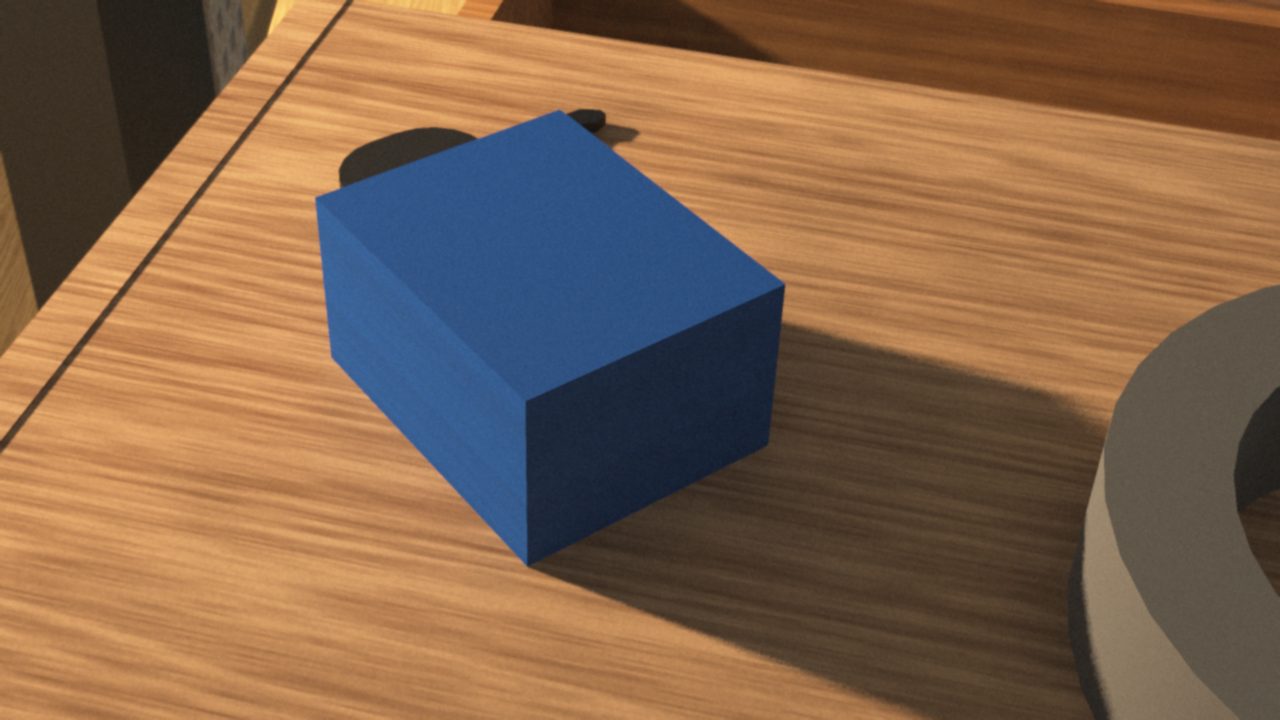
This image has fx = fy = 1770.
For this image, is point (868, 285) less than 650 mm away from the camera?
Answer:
Yes
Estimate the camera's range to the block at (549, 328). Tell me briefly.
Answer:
Somewhere near 229 mm.
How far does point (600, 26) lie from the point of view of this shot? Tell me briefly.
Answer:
457 mm.
